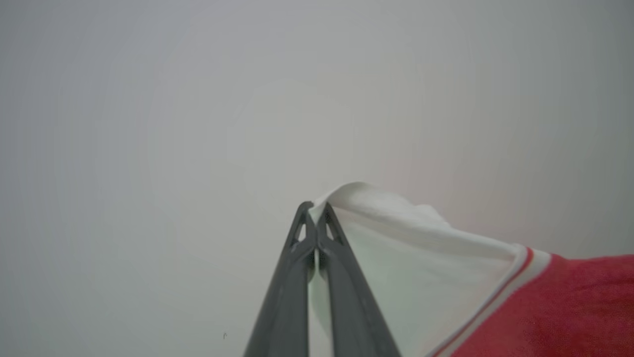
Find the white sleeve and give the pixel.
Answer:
(406, 258)

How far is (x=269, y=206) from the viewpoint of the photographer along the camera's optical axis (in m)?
0.349

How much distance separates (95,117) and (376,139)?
0.388 m

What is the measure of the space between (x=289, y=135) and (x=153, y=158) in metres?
0.189

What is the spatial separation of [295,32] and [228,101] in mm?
134

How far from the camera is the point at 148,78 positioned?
32.5 centimetres

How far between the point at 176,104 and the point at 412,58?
0.333 m

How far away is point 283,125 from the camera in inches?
13.53

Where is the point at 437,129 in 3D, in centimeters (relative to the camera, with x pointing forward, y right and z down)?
(33.9, 16.9, -5.7)

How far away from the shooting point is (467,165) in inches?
13.39

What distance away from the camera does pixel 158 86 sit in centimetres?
32.7

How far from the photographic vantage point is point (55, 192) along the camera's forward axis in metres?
0.321

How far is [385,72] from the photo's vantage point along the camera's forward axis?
337 millimetres

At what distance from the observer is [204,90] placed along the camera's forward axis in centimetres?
33.3

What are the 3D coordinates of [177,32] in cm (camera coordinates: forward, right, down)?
(32.5, -18.9, -18.7)
